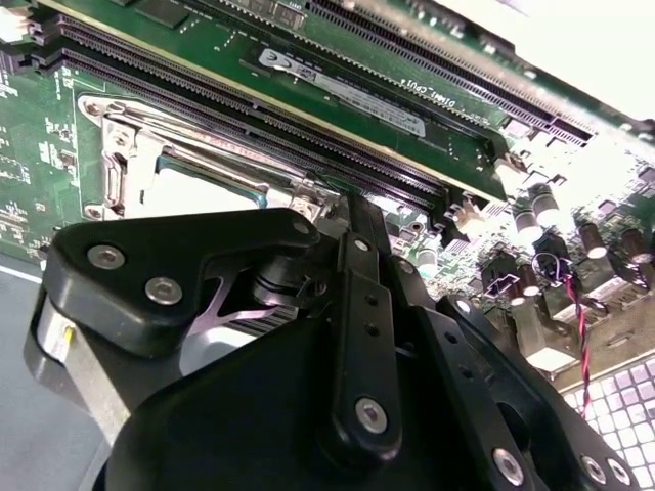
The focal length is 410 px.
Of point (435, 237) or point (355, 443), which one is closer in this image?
point (355, 443)

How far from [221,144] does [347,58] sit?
5.3 centimetres

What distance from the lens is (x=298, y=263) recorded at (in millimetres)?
112

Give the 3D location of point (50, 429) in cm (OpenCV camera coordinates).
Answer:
(-13.0, 8.8, 18.9)

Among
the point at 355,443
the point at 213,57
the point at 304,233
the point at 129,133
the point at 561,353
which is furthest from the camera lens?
the point at 561,353

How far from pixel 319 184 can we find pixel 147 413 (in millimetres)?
106

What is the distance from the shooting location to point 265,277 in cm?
11.2

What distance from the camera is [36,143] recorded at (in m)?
0.158

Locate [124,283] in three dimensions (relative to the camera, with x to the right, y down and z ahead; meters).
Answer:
(-0.036, 0.007, 0.072)

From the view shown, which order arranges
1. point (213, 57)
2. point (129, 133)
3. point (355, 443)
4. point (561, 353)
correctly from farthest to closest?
1. point (561, 353)
2. point (129, 133)
3. point (213, 57)
4. point (355, 443)

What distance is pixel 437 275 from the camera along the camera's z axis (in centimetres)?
18.3

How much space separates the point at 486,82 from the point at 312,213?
0.075 meters

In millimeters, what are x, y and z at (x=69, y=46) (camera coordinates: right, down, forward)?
(-79, -60, 123)

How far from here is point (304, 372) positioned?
76mm

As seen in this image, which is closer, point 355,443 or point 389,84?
point 355,443

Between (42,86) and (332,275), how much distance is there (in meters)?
0.122

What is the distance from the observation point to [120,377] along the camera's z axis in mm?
68

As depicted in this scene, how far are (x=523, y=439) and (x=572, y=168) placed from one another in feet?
0.297

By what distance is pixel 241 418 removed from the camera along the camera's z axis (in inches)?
2.46

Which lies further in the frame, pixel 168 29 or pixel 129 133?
pixel 129 133

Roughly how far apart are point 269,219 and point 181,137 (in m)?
0.055

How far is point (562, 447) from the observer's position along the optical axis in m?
0.083

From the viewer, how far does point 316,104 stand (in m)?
0.101
